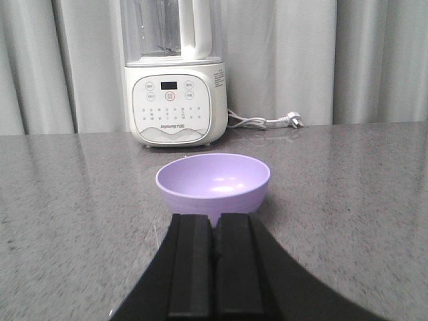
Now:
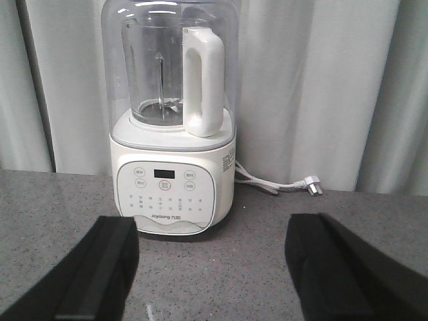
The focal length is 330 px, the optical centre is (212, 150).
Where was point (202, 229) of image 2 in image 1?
[202, 135]
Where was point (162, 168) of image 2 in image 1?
[167, 81]
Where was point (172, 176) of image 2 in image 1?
[175, 87]
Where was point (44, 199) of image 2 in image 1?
[70, 144]
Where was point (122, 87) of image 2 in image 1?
[133, 36]
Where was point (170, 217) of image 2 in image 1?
[175, 126]
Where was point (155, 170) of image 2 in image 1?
[162, 83]
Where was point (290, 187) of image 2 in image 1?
[276, 122]
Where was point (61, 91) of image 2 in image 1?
[83, 57]
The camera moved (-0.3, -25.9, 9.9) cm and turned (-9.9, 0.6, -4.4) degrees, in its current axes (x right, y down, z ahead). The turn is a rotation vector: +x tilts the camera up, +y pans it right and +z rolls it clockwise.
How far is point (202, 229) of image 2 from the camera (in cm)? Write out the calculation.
Same point in image 1: (202, 135)
Lens distortion: small
Without the rotation = (202, 135) rotated by (9.9, -0.6, 4.4) degrees = (202, 76)
Shift in y = 76 − 229 = -153 px
Pixels from centre = 76 − 150 = -74 px
Depth = (focal length × move down − pixels from centre × move ahead) ÷ shift = (330 × (-25.9) − (-74) × 9.9) ÷ (-153) = (-8547 − (-732.6)) ÷ (-153) = -7814.4 ÷ (-153) = 51.1 cm
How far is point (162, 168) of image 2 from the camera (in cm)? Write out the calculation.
Same point in image 1: (167, 81)
Lens distortion: small
Without the rotation = (167, 81) rotated by (9.9, -0.6, 4.4) degrees = (169, 15)
Shift in y = 15 − 168 = -153 px
Pixels from centre = 15 − 150 = -135 px
Depth = (focal length × move down − pixels from centre × move ahead) ÷ shift = (330 × (-25.9) − (-135) × 9.9) ÷ (-153) = (-8547 − (-1336.5)) ÷ (-153) = -7210.5 ÷ (-153) = 47.1 cm
